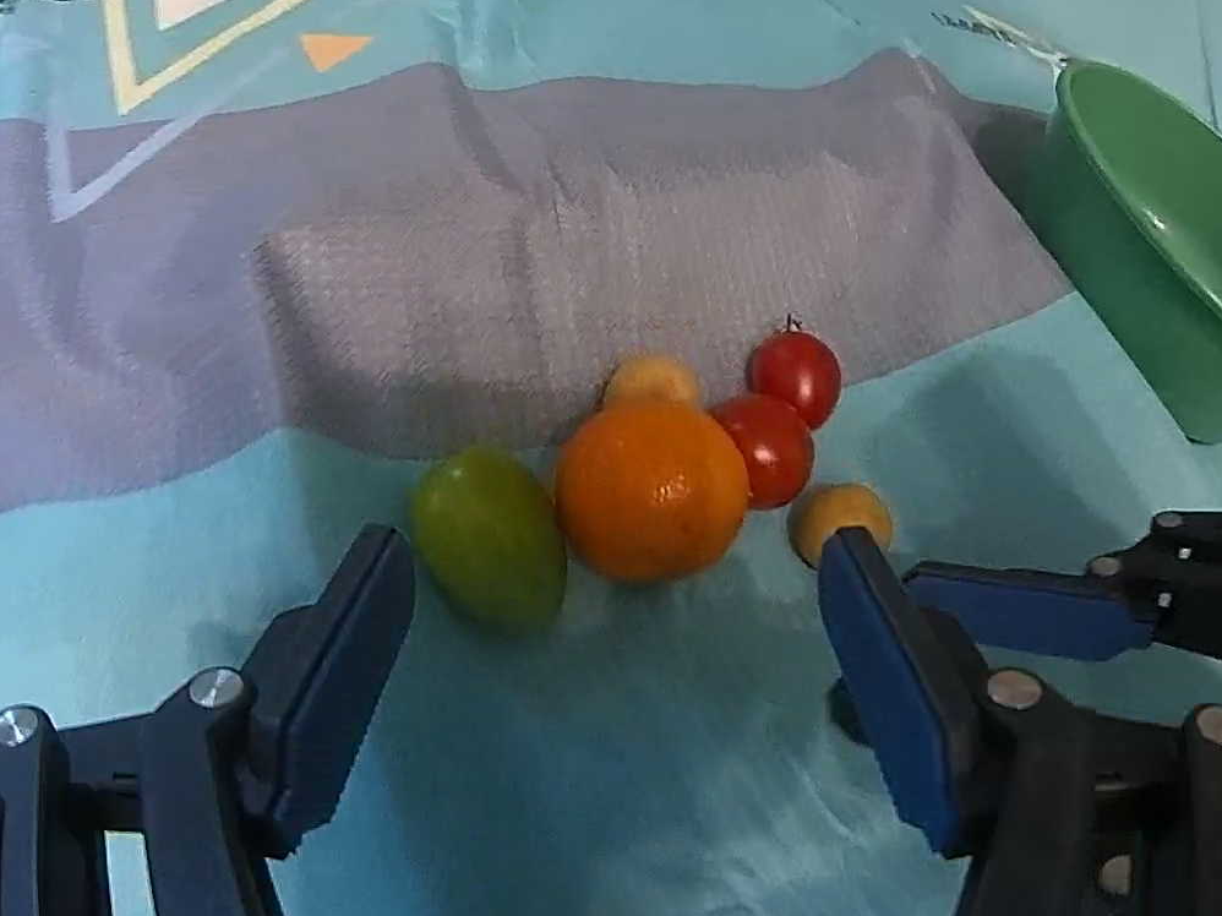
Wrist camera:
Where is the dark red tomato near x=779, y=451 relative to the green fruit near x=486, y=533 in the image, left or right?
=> Right
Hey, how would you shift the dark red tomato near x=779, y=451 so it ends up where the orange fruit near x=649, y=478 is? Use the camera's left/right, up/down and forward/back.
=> Left: 35 millimetres, down: 1 millimetre and back: 32 millimetres
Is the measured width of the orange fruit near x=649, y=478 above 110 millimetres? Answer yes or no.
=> No
